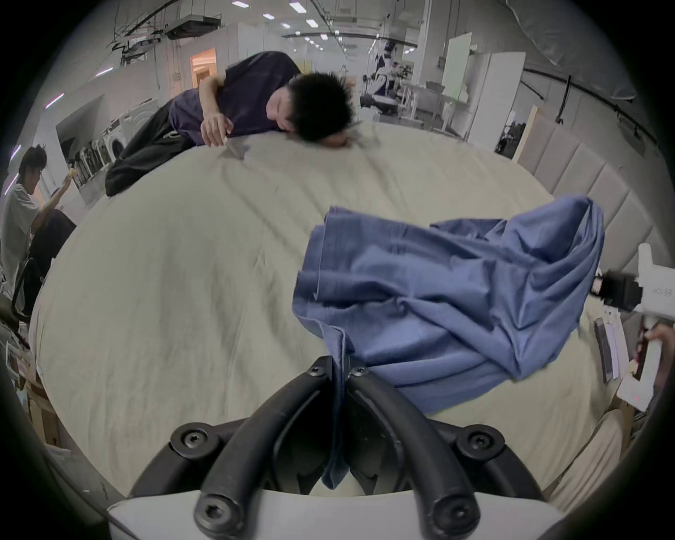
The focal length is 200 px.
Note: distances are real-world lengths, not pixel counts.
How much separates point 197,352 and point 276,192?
0.258 m

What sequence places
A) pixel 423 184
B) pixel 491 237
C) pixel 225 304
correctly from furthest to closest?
pixel 423 184
pixel 491 237
pixel 225 304

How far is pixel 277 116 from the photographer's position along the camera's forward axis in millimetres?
419

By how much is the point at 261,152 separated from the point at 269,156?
45 mm

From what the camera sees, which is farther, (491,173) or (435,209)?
(491,173)

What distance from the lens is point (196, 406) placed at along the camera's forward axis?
121mm

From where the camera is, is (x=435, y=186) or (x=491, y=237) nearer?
(x=491, y=237)

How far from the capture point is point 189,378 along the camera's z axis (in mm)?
135

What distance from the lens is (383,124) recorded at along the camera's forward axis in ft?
2.125

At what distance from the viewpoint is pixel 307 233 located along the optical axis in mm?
246

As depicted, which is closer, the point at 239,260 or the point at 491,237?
the point at 239,260

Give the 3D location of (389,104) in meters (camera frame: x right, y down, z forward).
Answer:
(0.931, -3.013, 2.726)

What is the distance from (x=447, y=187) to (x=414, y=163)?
10.9 cm

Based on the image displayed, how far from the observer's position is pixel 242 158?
39.3cm

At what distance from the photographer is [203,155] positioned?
0.428m

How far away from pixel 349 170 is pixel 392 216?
0.149 m

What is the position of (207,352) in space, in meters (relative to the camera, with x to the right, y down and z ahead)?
(-0.123, 0.077, 0.152)

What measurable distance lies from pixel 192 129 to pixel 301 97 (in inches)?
19.24

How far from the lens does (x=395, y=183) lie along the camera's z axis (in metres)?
0.342

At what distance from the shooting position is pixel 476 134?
6.831 ft

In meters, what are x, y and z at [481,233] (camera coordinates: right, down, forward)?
(0.232, -0.061, 0.268)

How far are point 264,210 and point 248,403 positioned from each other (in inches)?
9.61

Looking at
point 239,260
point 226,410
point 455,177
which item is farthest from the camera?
point 455,177
